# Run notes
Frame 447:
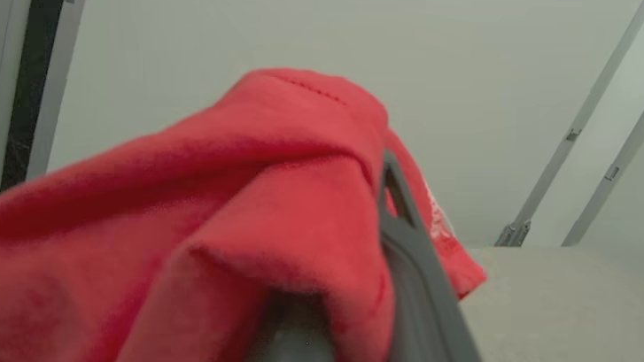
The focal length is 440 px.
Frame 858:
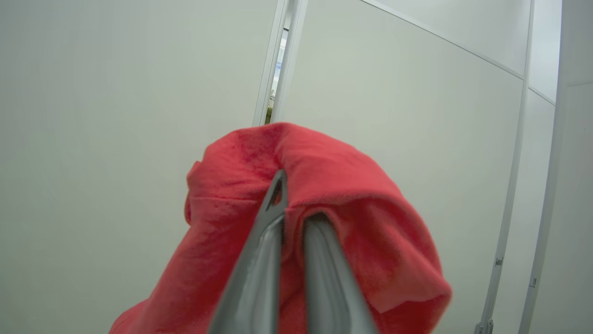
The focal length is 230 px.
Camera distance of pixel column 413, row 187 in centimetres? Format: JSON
{"value_cm": 78.4}

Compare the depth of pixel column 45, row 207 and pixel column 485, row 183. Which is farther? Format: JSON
{"value": "pixel column 485, row 183"}

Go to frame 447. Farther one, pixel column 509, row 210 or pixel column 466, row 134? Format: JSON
{"value": "pixel column 509, row 210"}

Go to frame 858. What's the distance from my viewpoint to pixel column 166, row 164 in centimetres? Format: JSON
{"value_cm": 51.7}

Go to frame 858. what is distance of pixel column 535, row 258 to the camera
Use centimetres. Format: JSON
{"value_cm": 95.3}

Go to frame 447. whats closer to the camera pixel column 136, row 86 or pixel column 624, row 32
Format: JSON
{"value": "pixel column 136, row 86"}

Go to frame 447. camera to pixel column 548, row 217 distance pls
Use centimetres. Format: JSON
{"value_cm": 107.0}

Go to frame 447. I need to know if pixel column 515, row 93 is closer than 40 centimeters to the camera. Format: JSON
{"value": false}

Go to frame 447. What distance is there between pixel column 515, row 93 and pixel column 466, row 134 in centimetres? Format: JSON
{"value_cm": 15.0}

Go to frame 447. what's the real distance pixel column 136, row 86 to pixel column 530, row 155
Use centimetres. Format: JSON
{"value_cm": 90.3}

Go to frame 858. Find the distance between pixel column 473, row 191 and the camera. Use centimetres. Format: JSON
{"value_cm": 89.7}

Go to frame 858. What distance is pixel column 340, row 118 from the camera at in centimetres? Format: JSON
{"value_cm": 67.0}

